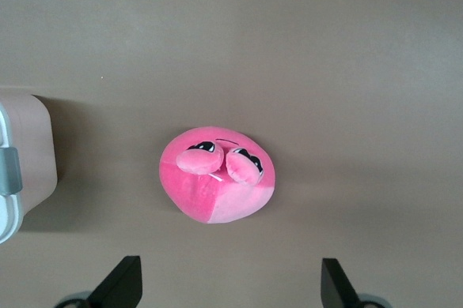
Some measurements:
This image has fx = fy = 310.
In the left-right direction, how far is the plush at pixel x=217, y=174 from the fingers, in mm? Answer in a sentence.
Centering the tool tip on the plush at pixel x=217, y=174 calls for a sideways translation of 39mm left.
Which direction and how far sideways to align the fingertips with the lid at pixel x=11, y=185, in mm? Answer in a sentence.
The arm's lateral step to align the jaws with the lid at pixel x=11, y=185 is 313mm left.
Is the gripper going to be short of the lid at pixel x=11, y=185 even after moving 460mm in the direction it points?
nope
